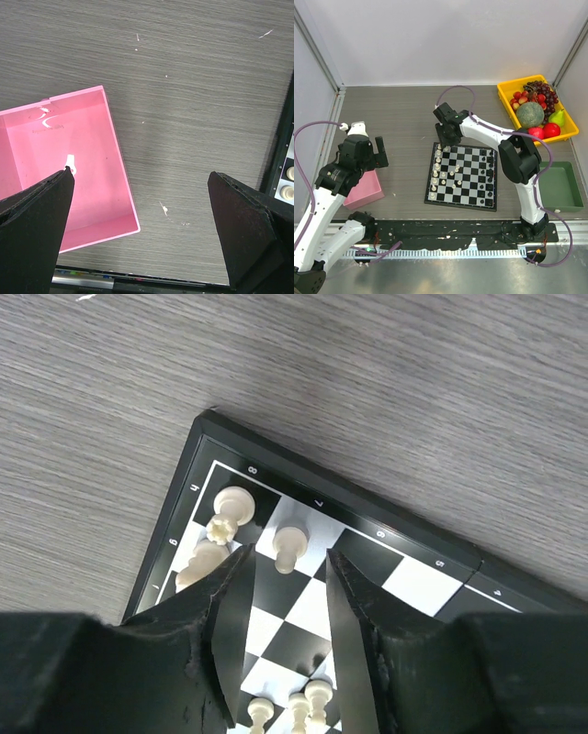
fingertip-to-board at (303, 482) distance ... 32 mm
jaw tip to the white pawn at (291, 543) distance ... 10 mm
